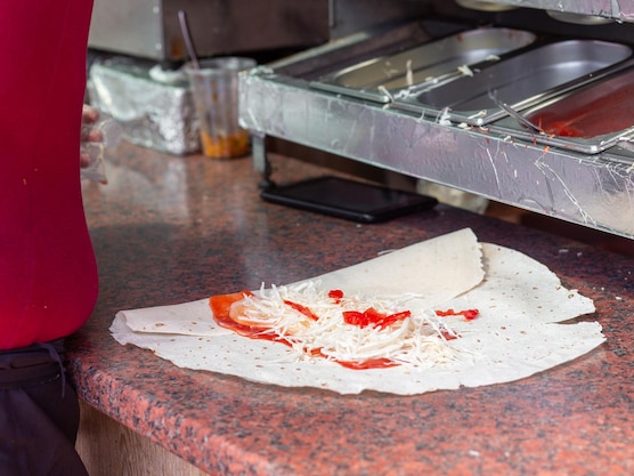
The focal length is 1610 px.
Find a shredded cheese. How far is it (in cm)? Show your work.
Pixel: (342, 336)
Edge pixels: (233, 306), (458, 349)
Apparent size = √((458 - 233)² + (349 - 306)²) = 229 px
Physical size ≈ 19.1 cm
Distance = focal length · physical size / apparent size = 1610 · 19.1 / 229 = 134.3 cm
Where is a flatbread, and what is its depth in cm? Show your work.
Pixel: (484, 340)
Edge pixels: (118, 340), (593, 309)
Apparent size = √((593 - 118)² + (340 - 309)²) = 476 px
Physical size ≈ 39.8 cm
Distance = focal length · physical size / apparent size = 1610 · 39.8 / 476 = 134.6 cm
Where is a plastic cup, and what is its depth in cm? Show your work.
Pixel: (219, 105)
Edge pixels: (214, 58), (225, 158)
Apparent size = √((225 - 214)² + (158 - 58)²) = 101 px
Physical size ≈ 11.7 cm
Distance = focal length · physical size / apparent size = 1610 · 11.7 / 101 = 186.5 cm
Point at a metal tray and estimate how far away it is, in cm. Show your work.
Pixel: (518, 81)
Edge pixels: (397, 106), (630, 47)
Apparent size = √((630 - 397)² + (106 - 47)²) = 240 px
Physical size ≈ 24.6 cm
Distance = focal length · physical size / apparent size = 1610 · 24.6 / 240 = 165.0 cm
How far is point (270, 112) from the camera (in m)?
1.71
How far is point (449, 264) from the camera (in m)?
1.49
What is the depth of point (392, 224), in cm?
164.4
